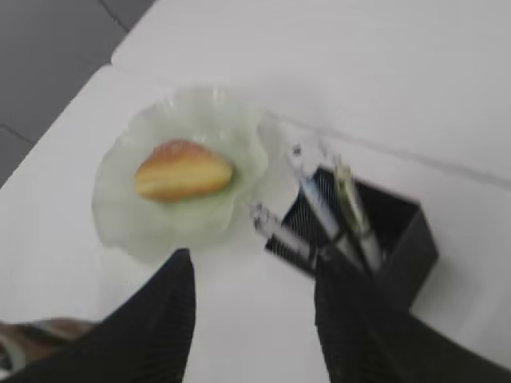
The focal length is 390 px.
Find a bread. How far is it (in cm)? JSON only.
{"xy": [184, 169], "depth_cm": 39.6}
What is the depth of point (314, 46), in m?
0.49
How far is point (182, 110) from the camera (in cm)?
47.2
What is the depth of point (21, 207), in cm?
61.8
